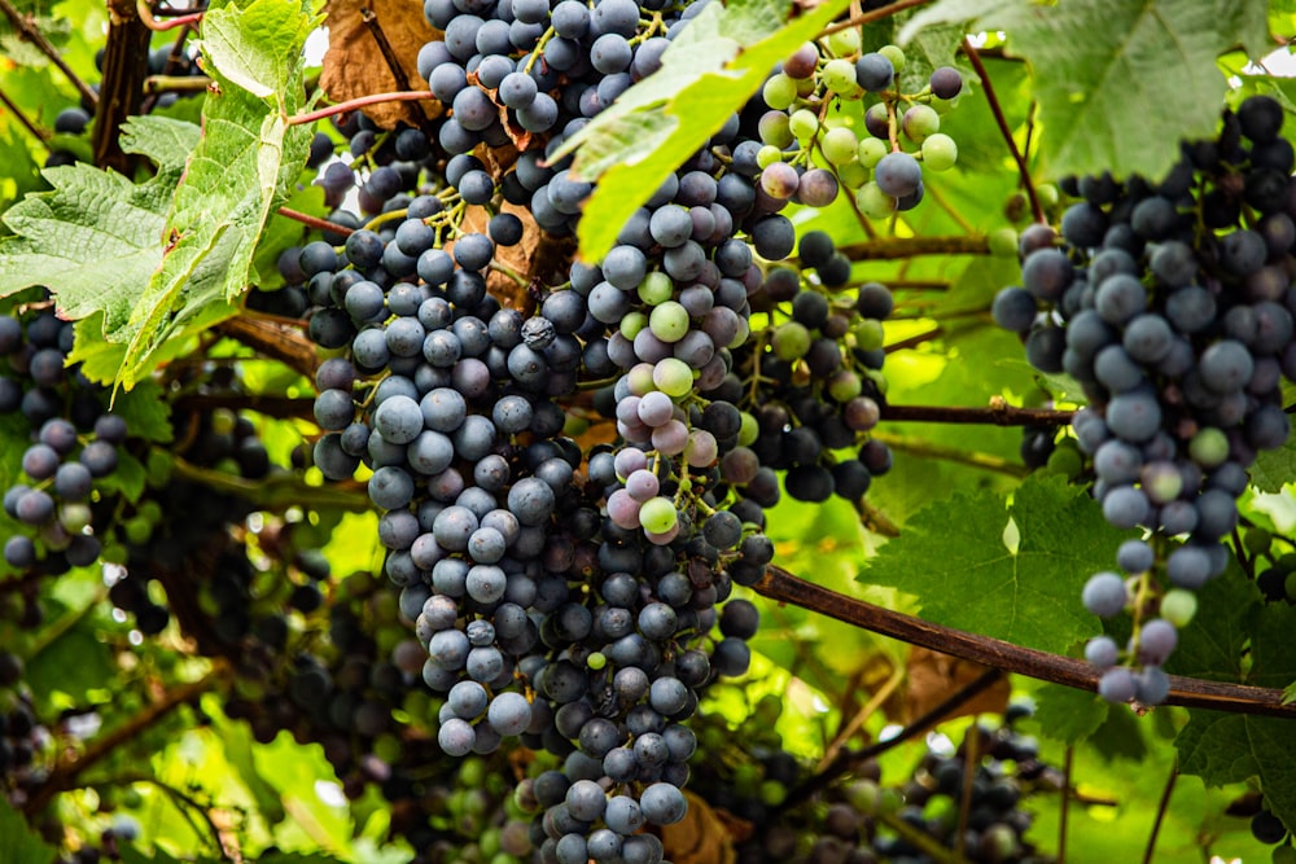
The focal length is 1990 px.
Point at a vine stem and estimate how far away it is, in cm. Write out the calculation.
Position in the image: (121, 737)
Edges: (25, 805), (227, 665)
Size in pixels = √((227 − 25)² + (805 − 665)²) = 246 px
Physical size ≈ 10.6 cm
Distance from the camera = focal length × physical size / size in pixels = 1990 × 10.6 / 246 = 85.7 cm
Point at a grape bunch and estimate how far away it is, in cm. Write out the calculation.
Position in the image: (835, 143)
Edges: (734, 150), (938, 119)
Size in pixels = √((938 − 734)² + (150 − 119)²) = 206 px
Physical size ≈ 5.6 cm
Distance from the camera = focal length × physical size / size in pixels = 1990 × 5.6 / 206 = 54.1 cm
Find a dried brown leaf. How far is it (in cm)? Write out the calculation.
Position in the image: (946, 683)
Edges: (909, 676), (1007, 697)
Size in pixels = √((1007 − 909)² + (697 − 676)²) = 100 px
Physical size ≈ 4.2 cm
Distance from the camera = focal length × physical size / size in pixels = 1990 × 4.2 / 100 = 83.6 cm
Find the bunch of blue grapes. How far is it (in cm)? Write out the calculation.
Position in the image: (818, 378)
Edges: (815, 500), (821, 233)
Size in pixels = √((821 − 815)² + (500 − 233)²) = 267 px
Physical size ≈ 8.8 cm
Distance from the camera = focal length × physical size / size in pixels = 1990 × 8.8 / 267 = 65.6 cm
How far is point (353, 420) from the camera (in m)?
0.584
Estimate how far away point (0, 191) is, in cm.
71.5
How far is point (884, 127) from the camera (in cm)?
54.5
